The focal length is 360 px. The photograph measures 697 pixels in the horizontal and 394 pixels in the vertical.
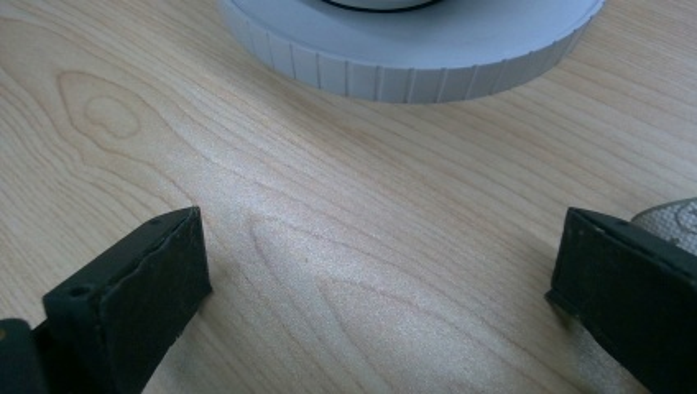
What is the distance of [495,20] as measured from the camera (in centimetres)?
12.2

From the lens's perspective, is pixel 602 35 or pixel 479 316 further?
pixel 602 35

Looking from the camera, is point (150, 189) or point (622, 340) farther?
point (150, 189)

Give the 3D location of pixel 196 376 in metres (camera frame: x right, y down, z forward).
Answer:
(-0.036, 0.043, 0.085)

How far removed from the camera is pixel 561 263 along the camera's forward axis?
0.081 meters

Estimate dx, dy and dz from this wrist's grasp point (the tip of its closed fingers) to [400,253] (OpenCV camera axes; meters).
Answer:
(0.006, 0.007, -0.014)

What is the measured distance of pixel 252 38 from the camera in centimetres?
12.6

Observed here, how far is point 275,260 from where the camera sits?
0.098 metres

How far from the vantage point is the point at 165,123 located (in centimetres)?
11.9

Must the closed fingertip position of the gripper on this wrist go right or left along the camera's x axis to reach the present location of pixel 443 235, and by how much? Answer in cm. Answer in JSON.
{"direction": "right", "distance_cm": 1.8}

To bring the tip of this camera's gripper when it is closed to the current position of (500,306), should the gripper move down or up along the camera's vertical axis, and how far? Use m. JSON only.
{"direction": "down", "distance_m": 0.020}

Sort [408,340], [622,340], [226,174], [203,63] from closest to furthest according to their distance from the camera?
[622,340] → [408,340] → [226,174] → [203,63]

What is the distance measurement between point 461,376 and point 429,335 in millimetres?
11

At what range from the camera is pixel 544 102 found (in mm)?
123

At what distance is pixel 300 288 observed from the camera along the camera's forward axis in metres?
0.095

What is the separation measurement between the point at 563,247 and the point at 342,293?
0.054m

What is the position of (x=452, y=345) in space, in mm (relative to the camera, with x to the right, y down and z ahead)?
(26, 37, 88)

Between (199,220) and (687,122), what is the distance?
6.10 inches

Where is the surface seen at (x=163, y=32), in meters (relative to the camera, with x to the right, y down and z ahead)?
(-0.072, -0.066, 0.140)

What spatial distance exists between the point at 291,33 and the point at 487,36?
0.065 metres

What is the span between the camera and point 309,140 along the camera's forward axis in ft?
0.379

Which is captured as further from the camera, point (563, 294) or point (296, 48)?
point (296, 48)

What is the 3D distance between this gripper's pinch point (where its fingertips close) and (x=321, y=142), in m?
0.032

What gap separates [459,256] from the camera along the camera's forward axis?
98mm

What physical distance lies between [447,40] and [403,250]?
0.072 m

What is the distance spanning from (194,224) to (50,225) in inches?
2.29

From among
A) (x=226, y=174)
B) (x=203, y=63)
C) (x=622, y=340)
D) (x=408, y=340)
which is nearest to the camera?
(x=622, y=340)
